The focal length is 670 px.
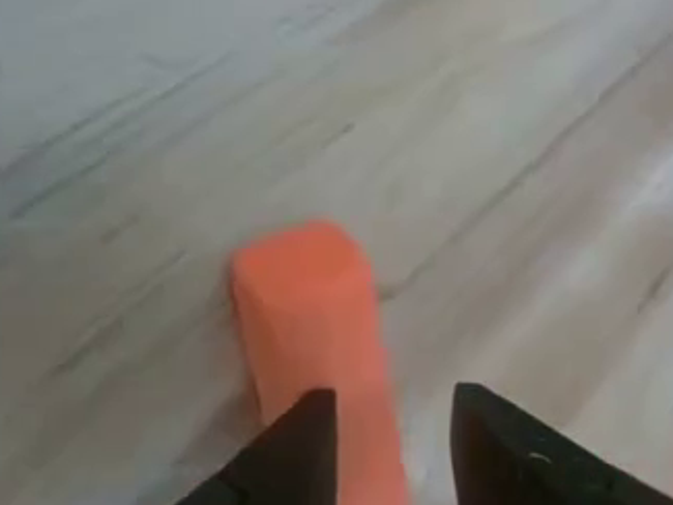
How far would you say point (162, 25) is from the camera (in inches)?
3.73

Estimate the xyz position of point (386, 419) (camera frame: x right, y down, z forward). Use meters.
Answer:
(0.009, 0.031, 0.121)

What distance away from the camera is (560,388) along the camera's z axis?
179 mm

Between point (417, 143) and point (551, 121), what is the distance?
45 mm

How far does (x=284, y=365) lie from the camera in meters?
0.108

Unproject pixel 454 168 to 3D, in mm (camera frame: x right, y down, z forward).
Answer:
(24, -17, 138)

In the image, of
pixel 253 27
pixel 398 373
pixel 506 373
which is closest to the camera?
pixel 253 27

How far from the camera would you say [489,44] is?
0.458 ft

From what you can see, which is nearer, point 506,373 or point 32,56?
point 32,56

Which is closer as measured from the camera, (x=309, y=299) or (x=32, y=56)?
(x=32, y=56)

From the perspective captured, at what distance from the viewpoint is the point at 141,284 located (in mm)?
98

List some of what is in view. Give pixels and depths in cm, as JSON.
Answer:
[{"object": "orange stick", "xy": [317, 377], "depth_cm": 11.0}]

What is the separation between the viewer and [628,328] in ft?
0.653

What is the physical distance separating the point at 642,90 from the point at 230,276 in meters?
0.133

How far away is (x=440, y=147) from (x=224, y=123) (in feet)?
0.161

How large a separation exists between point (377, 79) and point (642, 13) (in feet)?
0.313

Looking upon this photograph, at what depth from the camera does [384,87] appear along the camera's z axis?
0.123 metres

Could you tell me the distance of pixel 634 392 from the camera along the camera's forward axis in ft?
0.683
